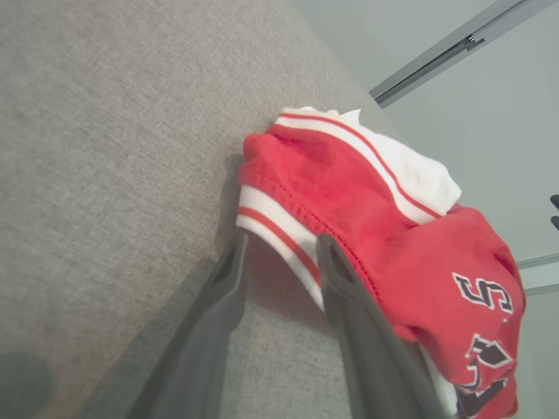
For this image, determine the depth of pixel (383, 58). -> Roughly 62.8 centimetres.
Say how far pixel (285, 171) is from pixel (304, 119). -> Roughly 3.9 centimetres.
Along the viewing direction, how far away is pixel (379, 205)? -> Roughly 14.9 centimetres.
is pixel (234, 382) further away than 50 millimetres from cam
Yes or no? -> Yes.
